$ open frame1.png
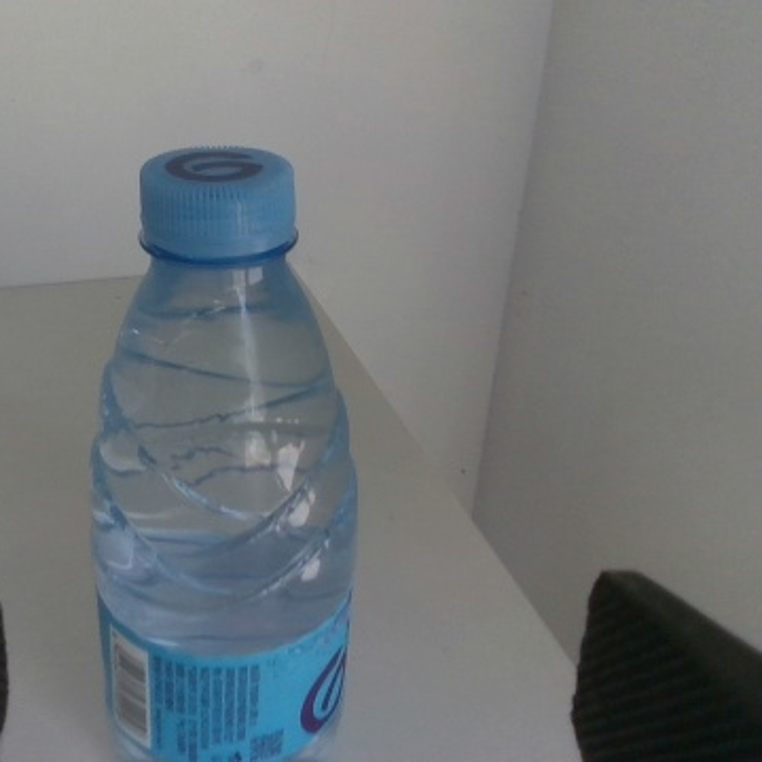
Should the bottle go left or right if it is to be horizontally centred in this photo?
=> Right
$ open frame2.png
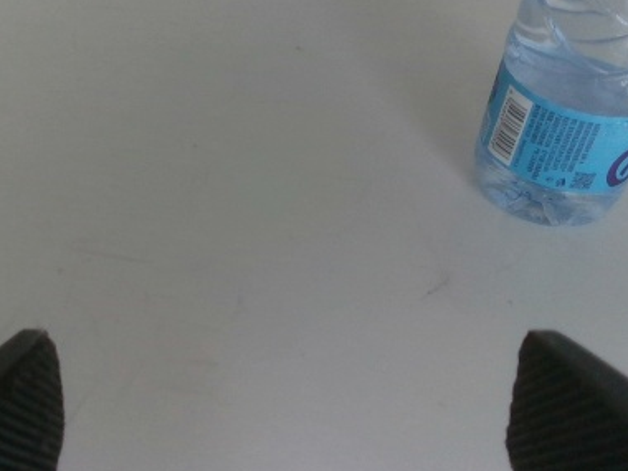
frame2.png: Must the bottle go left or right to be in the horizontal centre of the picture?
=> Left
